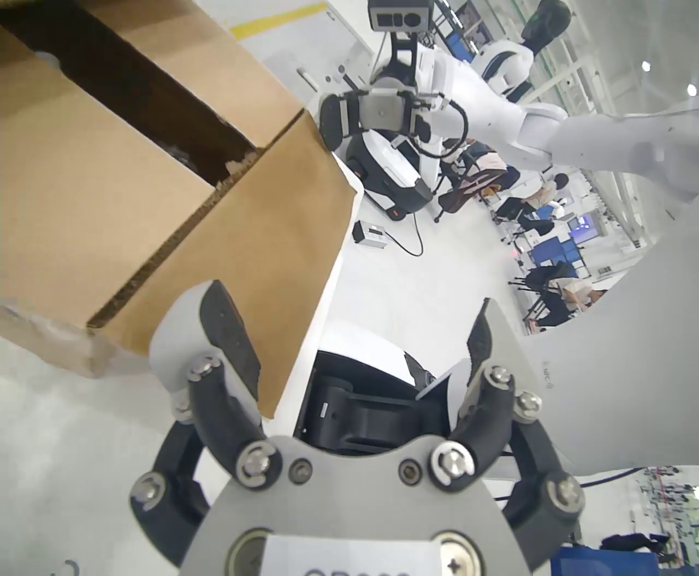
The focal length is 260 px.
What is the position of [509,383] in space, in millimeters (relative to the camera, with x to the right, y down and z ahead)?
(49, 30, 81)

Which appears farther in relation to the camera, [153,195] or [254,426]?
[153,195]

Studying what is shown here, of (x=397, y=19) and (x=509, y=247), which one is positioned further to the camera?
(x=509, y=247)

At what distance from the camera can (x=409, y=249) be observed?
211.5 centimetres

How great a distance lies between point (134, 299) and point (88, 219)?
0.043m

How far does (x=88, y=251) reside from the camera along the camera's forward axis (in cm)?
11.3

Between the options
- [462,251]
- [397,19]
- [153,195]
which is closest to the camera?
[153,195]

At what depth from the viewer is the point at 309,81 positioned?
189.1cm

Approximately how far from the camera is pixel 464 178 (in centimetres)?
249.3

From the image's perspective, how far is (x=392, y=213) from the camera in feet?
6.574

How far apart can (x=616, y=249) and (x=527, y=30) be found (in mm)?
4665

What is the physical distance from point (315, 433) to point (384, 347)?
1.278ft

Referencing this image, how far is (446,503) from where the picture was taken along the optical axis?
5.3 centimetres

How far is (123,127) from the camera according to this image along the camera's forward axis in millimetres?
133

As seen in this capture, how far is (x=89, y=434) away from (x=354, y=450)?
0.709 m

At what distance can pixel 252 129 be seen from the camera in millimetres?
216

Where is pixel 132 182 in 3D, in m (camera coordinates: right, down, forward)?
(-0.119, -0.056, 0.133)

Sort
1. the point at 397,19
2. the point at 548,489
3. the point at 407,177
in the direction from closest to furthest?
1. the point at 548,489
2. the point at 397,19
3. the point at 407,177

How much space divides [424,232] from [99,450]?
248.7 centimetres

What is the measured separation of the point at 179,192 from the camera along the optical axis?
152 mm

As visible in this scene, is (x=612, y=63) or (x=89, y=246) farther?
(x=612, y=63)

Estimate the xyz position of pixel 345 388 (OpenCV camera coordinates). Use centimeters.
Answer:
(-3.5, 33.8, 87.6)

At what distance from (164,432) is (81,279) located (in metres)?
0.194
